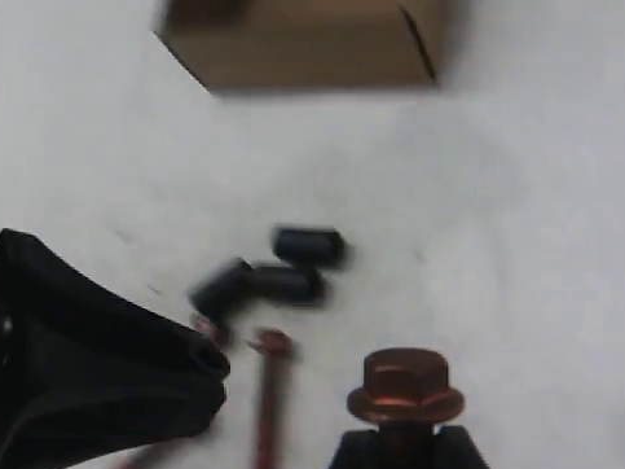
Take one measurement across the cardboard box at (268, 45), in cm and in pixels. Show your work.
True size ≈ 15.2 cm
Opposite edges: (166, 45), (441, 45)
Size in the image = 441 - 166 = 275 px
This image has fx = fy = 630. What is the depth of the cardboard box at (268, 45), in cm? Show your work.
Depth = focal length × true size / size in the image = 630 × 15.2 / 275 = 34.8 cm
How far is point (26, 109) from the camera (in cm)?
43.3
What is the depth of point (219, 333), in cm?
33.5
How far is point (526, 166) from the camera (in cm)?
31.5
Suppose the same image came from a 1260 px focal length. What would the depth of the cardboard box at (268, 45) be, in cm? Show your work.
Depth = focal length × true size / size in the image = 1260 × 15.2 / 275 = 69.6 cm
